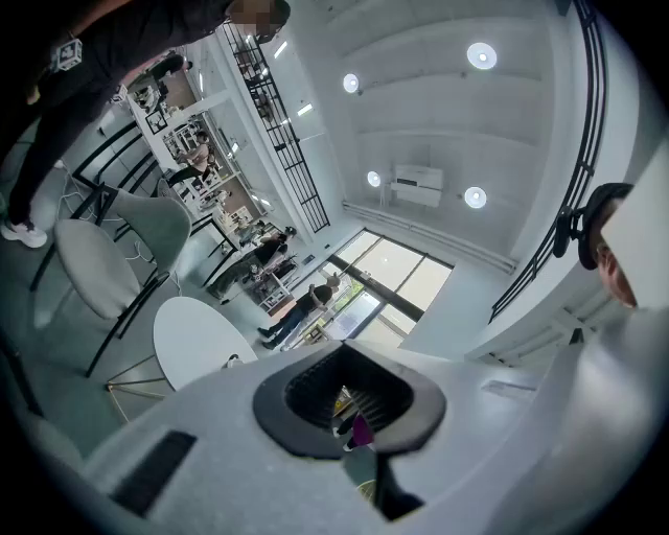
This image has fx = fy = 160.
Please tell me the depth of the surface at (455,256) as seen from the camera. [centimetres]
378.4 centimetres, roughly.
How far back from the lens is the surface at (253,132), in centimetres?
Depth: 310.2 centimetres.
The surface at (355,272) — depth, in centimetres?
450.9 centimetres or so.
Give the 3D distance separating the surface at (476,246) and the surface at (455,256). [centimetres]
Around 67.9 centimetres, point to point.
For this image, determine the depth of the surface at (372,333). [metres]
The surface at (372,333) sits about 3.427 metres away.
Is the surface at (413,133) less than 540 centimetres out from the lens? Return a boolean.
true
